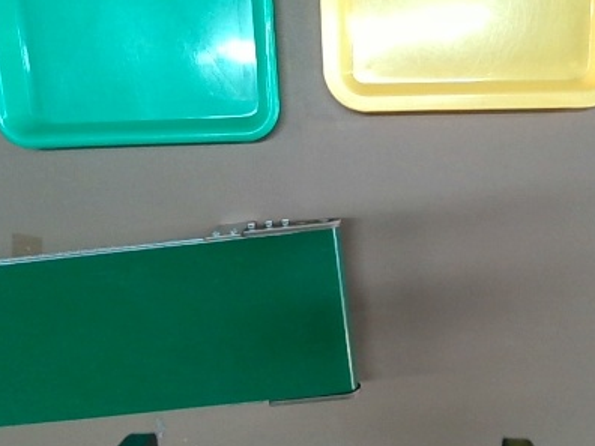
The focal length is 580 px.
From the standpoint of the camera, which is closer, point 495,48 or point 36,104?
point 495,48

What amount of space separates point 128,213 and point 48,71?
0.145 m

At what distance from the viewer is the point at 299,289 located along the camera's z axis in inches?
19.73

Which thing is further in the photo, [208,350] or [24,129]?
[24,129]

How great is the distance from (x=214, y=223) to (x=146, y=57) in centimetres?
16.1

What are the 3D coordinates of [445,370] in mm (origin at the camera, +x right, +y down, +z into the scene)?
(150, 149, 571)

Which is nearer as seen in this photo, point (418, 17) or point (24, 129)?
point (418, 17)

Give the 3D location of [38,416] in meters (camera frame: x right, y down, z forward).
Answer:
(-0.230, 0.175, 0.547)

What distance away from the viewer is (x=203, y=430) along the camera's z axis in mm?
615

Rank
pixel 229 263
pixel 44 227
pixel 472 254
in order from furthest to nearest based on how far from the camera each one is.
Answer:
pixel 44 227 → pixel 472 254 → pixel 229 263

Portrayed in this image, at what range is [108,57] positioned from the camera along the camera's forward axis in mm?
555

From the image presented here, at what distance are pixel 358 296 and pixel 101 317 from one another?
232 mm

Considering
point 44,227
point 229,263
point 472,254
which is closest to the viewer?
point 229,263

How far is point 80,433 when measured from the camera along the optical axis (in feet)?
2.072

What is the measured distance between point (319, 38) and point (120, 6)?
0.178 metres

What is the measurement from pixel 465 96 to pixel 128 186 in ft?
1.064

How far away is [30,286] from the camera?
52.7 centimetres

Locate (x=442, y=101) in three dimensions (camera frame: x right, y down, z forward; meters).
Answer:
(0.129, -0.108, 0.507)

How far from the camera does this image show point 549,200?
52.8 cm

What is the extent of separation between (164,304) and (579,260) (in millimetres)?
388

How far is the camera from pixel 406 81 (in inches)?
20.71

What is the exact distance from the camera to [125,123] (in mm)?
558

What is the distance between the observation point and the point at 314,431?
601mm
